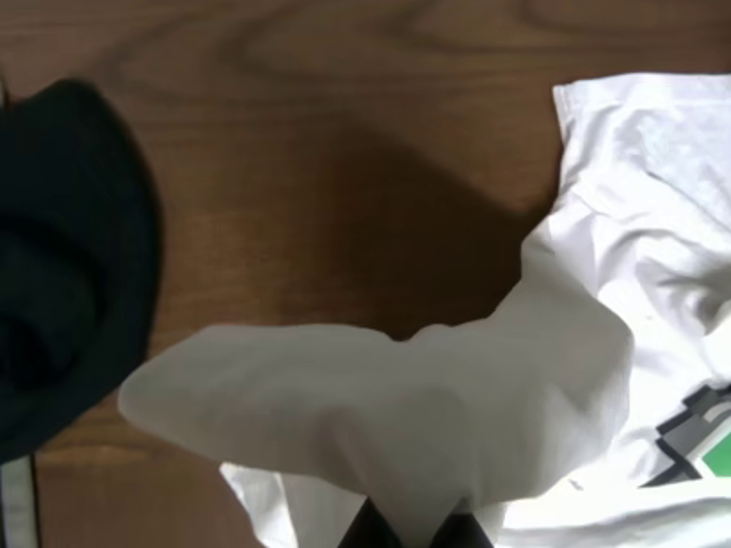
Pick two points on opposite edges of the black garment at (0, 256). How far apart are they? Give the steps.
Actual size ≈ 20.9 cm
Opposite edges: (0, 109), (0, 463)
Size in the image = 463 - 109 = 354 px
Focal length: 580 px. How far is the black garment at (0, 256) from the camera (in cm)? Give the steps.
Distance from the camera = focal length * actual size / size in the image = 580 * 20.9 / 354 = 34.2 cm
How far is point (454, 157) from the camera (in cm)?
38.5
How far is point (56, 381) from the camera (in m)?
0.317
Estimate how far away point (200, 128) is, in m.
0.380
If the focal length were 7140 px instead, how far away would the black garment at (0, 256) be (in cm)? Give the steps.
Distance from the camera = focal length * actual size / size in the image = 7140 * 20.9 / 354 = 421.5 cm
